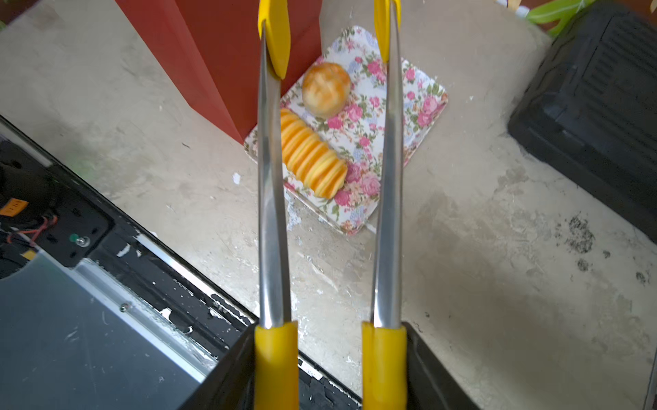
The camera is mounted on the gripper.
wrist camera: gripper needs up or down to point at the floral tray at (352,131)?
Up
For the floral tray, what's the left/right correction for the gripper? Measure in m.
Right by 0.04 metres
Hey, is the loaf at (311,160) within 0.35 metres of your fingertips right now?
Yes
